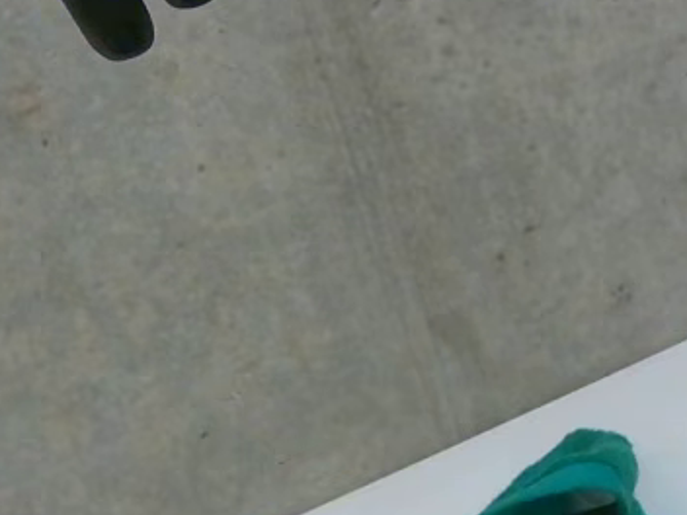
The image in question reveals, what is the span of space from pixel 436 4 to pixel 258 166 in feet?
0.73

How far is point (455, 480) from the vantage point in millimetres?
655

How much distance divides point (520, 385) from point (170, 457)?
0.33 m

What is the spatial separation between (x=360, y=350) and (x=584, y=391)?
228mm

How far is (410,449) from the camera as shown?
28.24 inches

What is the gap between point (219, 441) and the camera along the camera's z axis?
68.2cm

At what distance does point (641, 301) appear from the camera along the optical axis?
29.88 inches

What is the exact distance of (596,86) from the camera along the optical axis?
733mm

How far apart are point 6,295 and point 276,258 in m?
0.21

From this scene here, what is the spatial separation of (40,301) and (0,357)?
0.05 m

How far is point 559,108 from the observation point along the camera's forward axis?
2.383 feet

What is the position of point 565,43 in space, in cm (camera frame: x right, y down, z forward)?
(21.6, -20.9, 72.3)

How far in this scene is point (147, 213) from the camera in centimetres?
65.6

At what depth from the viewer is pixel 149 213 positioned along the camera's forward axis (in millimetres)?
656

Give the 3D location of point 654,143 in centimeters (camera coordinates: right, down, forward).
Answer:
(31.7, -11.6, 75.1)

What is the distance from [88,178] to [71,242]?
5.4 cm

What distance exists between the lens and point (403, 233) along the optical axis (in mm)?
703

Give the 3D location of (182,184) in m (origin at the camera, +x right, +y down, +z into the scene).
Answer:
(-0.134, -0.062, 0.660)
